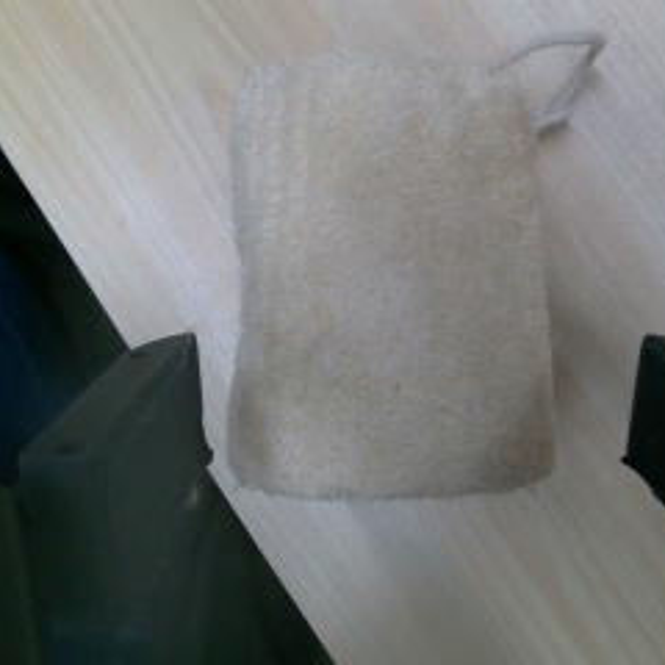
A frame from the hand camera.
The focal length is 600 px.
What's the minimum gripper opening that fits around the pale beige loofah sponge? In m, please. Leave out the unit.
0.055

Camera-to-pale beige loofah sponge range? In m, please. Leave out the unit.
0.098

